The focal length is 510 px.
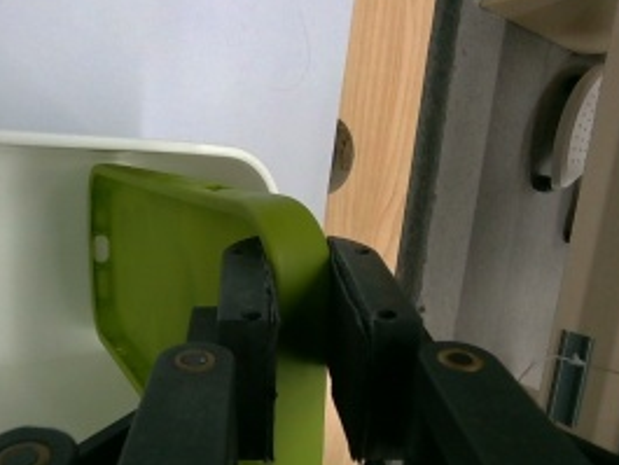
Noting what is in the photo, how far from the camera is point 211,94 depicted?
0.24m

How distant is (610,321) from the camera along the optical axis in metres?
1.19

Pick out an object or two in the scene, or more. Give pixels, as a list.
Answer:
- green case [167, 248]

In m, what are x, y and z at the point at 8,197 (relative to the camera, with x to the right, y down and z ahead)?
(-0.119, -0.014, 0.189)

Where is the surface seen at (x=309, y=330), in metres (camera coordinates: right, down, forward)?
(0.000, 0.018, 0.093)

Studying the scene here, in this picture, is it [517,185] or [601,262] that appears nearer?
[601,262]

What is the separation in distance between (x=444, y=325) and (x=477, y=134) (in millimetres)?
579

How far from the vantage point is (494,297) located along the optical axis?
1760mm

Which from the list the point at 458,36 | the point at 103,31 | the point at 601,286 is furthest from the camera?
the point at 458,36

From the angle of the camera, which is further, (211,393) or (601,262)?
(601,262)

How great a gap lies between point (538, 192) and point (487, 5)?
26.73 inches

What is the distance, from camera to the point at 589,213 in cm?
124.1

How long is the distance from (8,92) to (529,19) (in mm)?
1615

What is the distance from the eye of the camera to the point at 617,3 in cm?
122.3

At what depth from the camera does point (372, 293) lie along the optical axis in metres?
0.08

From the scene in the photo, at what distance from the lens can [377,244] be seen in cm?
37.1

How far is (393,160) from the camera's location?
370 millimetres

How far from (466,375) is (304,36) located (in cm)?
24.2
